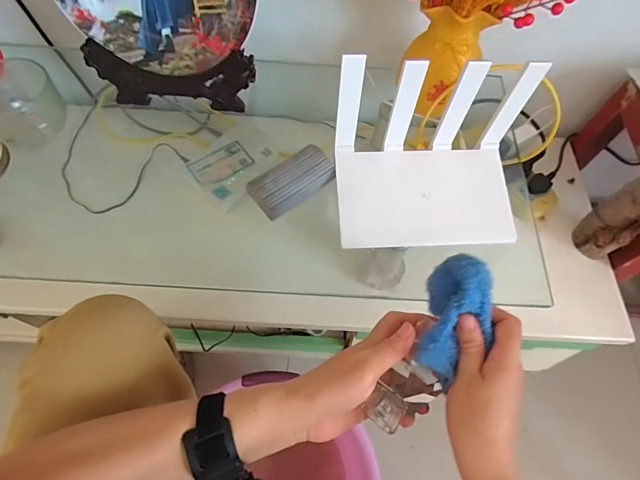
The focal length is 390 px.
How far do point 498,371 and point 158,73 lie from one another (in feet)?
1.789

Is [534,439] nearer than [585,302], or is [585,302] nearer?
[585,302]

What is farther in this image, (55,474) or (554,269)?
(554,269)

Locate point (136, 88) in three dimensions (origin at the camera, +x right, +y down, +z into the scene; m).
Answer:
(-0.261, -0.215, 0.558)

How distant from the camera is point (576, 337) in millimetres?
619

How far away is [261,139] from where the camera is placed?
662mm

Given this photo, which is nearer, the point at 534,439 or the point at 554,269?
the point at 554,269

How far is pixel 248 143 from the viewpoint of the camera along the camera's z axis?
0.670 m

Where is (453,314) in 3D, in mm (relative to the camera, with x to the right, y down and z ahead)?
(114, 64, 333)

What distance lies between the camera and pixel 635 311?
82.8 centimetres

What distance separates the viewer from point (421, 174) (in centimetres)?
52.0

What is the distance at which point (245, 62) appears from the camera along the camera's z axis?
518 millimetres

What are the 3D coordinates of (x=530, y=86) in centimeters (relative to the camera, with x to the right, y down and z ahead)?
(23.7, -17.3, 44.1)

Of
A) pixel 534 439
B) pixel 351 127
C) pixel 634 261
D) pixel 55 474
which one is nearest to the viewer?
pixel 55 474

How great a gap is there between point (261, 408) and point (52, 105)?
477 millimetres

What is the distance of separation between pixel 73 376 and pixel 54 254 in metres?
0.348

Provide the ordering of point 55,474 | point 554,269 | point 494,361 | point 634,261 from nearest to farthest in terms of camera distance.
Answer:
1. point 55,474
2. point 494,361
3. point 634,261
4. point 554,269

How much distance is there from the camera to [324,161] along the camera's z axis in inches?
20.19

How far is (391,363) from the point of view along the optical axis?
1.079ft

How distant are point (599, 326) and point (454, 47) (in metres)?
0.477

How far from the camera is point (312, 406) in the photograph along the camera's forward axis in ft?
1.027

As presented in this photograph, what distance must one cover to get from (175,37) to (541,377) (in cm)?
93.6

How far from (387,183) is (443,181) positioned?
74 mm
